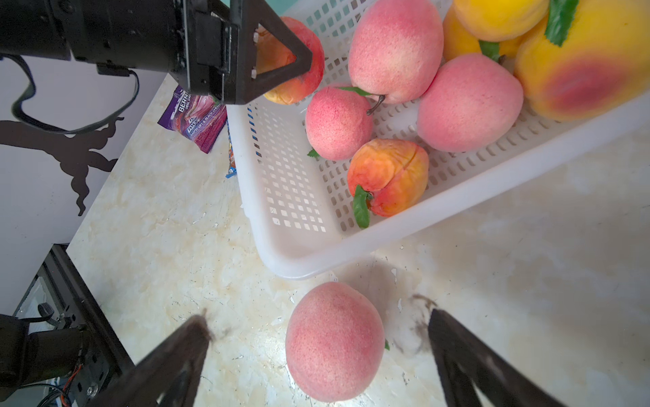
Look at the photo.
left/right + up/down from the tool axis to the wrinkled orange-red peach at column 274, row 54
[centimeters] Roughly is fine. Reply in plain English.
Answer:
That's 4 cm left and 10 cm up.
What about the wrinkled orange peach at column 389, row 166, within 20 cm of the jaw tips?
Answer:
yes
Relative to my fingertips, how far to the side is the white perforated basket at column 308, row 235? [centimeters] Roughly is fine. Reply in plain English.
Answer:
I'd say 1 cm left.
The large pink peach at column 335, row 331 left of the gripper?
Answer:
no
How far ahead of the fingertips is the white perforated basket at column 308, row 235, measured along the gripper's pointing direction? [centimeters] Roughly is fine. Reply in plain English.
Answer:
Approximately 12 cm.
Approach-axis distance from fingertips to the large pink peach at column 335, row 331, please. [centimeters] Roughly is fine. Reply in plain English.
Answer:
Around 4 cm to go.
